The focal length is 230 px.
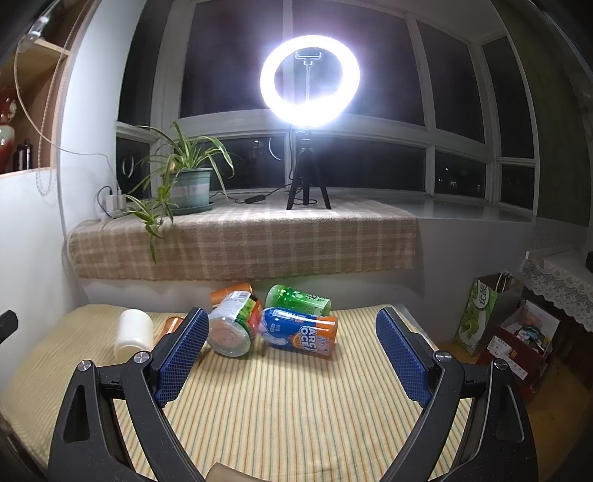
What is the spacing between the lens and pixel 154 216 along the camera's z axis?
15.00 inches

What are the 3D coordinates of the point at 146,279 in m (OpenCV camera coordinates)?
(-0.342, 0.077, 0.456)

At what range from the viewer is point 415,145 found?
3.795 feet

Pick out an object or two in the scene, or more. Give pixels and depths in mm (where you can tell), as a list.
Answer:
- clear jar [233, 326]
- blue-orange can [300, 332]: 325 mm
- green can [296, 299]: 405 mm
- white cup [134, 332]: 269 mm

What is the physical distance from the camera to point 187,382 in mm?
265

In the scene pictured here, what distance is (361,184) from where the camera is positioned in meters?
1.23

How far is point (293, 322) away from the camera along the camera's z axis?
33.5cm

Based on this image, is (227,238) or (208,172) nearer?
(227,238)

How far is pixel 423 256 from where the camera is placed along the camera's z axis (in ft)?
1.64

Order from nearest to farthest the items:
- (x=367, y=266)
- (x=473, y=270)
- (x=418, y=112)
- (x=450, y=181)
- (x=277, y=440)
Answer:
(x=277, y=440), (x=367, y=266), (x=473, y=270), (x=418, y=112), (x=450, y=181)

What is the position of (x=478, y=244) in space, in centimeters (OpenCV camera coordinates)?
(55.2, -0.4, 50.8)

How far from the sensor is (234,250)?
45.2cm

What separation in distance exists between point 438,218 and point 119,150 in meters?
1.14

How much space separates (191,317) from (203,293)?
1.370 feet

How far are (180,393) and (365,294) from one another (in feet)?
1.43

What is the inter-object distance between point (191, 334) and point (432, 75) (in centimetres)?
180.9

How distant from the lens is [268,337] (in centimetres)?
34.0

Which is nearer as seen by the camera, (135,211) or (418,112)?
(135,211)
